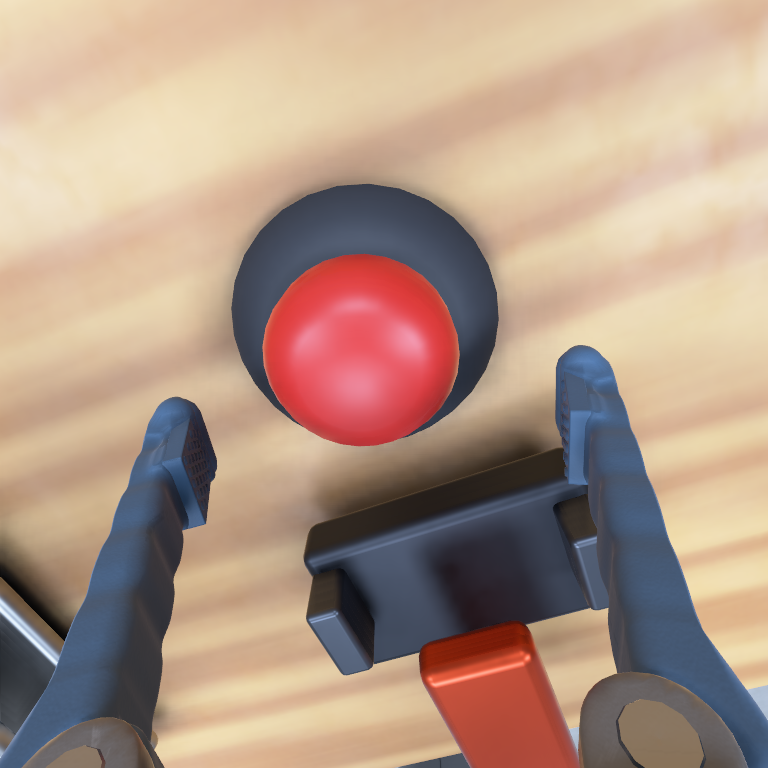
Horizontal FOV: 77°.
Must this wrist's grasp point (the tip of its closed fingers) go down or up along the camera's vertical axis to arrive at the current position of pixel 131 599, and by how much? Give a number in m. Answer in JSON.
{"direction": "down", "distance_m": 0.034}

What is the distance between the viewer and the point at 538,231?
19.1 cm

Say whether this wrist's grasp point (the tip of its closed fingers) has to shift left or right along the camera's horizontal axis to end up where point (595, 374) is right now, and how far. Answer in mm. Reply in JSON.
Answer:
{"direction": "right", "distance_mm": 68}

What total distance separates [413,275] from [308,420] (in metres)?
0.060

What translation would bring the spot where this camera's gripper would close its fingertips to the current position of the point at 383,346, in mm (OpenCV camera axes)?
(2, -21, -27)

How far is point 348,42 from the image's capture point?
165 mm

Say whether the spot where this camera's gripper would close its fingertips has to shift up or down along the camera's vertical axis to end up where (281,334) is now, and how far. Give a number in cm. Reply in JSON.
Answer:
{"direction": "up", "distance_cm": 2.5}

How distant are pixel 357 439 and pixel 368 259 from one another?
0.061 meters

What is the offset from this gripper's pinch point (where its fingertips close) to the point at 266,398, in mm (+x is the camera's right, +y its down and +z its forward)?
(-52, -3, 46)

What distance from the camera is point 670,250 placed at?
0.194 meters

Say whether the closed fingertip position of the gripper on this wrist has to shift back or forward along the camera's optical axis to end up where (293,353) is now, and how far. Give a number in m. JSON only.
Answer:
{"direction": "back", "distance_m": 0.024}

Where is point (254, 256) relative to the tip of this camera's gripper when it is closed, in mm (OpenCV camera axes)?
(-46, -57, 3)

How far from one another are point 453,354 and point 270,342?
0.198ft

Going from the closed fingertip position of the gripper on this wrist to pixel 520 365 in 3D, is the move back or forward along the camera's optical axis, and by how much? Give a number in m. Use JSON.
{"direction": "forward", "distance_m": 0.039}

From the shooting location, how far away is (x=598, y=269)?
197mm

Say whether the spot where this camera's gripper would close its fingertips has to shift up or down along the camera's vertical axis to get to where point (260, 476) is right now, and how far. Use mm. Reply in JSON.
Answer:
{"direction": "down", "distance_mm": 37}

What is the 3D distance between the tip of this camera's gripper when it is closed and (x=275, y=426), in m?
0.073

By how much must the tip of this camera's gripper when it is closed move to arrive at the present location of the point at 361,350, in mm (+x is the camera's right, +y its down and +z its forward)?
(-5, -20, -26)

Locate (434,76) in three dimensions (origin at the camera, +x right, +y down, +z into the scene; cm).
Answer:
(1.8, -10.8, 16.9)

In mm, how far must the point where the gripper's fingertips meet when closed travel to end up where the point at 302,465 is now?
79
